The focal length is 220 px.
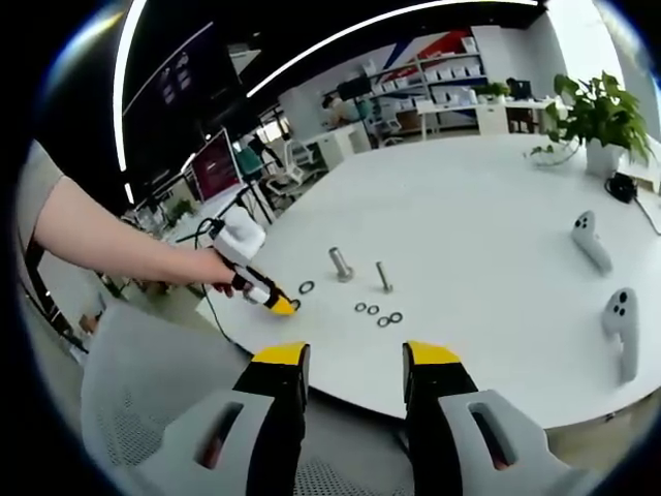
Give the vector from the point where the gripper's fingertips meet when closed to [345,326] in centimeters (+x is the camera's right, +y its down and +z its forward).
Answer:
(-1.5, 6.7, 20.0)

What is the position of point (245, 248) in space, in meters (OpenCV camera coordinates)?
(-0.153, 0.001, 0.302)

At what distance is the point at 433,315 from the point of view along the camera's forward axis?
28.3 centimetres

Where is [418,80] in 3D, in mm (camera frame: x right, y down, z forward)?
(1633, -3857, 3735)

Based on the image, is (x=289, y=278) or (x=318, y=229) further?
(x=318, y=229)

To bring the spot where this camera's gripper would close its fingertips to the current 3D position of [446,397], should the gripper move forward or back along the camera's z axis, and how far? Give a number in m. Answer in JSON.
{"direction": "back", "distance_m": 0.072}

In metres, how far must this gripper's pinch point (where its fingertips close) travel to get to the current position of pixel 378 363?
0.164

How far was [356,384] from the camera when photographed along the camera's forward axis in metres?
0.242

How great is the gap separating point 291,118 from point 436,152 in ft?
19.500

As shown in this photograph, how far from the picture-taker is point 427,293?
0.317 m

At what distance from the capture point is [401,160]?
0.875 metres

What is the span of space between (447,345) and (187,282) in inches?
14.70

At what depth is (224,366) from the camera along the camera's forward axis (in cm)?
33.1

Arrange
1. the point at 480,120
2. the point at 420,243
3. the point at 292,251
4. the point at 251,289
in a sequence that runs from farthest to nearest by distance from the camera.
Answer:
1. the point at 480,120
2. the point at 292,251
3. the point at 420,243
4. the point at 251,289

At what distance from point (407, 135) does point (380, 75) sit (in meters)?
1.744

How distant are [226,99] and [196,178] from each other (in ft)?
13.454

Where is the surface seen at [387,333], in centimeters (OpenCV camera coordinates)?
(5.7, 12.1, 29.0)

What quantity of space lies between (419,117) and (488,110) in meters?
2.632

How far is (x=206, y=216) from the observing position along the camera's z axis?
68.5 centimetres

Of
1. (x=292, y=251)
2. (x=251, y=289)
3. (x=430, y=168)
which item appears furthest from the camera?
(x=430, y=168)

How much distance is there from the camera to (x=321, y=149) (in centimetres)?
353.3

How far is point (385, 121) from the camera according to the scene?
4345 millimetres

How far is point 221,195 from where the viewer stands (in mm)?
800

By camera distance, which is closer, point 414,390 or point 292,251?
point 414,390

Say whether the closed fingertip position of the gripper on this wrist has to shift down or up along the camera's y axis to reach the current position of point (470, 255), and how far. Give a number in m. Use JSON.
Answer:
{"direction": "up", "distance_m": 0.042}

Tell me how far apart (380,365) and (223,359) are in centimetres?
31.4

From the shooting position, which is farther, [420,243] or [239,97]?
[239,97]
